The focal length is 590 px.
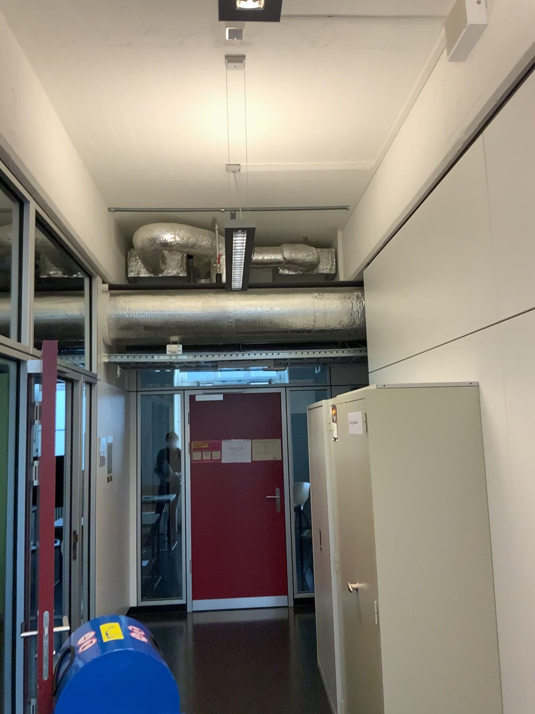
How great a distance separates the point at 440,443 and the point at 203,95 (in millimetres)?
2203

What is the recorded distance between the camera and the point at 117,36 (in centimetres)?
277

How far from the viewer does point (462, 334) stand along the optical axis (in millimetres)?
2795

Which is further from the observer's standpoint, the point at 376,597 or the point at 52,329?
the point at 52,329

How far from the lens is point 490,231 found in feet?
8.11

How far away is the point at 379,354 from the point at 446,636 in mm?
2396

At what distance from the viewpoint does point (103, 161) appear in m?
4.00

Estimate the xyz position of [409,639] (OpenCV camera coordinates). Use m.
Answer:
(0.60, 1.21, 2.48)

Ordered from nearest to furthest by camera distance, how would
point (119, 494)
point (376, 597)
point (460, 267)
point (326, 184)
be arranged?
point (376, 597) → point (460, 267) → point (326, 184) → point (119, 494)

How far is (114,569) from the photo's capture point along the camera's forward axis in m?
4.69

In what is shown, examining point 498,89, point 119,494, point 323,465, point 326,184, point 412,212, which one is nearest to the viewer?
point 498,89

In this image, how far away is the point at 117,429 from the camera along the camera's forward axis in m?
4.98

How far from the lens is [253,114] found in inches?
136

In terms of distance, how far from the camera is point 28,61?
2.88 m

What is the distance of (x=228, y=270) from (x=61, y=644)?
2.01 metres

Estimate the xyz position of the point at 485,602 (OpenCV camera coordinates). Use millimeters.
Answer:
(923, 1068, 2510)

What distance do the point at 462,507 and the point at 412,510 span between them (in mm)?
218

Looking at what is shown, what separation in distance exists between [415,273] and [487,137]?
1.14 metres

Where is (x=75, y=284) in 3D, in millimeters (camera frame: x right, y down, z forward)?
(-1559, -528, 4848)

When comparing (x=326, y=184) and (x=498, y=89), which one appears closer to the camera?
(x=498, y=89)

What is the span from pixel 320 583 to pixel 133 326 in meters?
2.46

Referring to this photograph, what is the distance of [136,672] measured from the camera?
72.0 inches

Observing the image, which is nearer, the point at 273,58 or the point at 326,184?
the point at 273,58
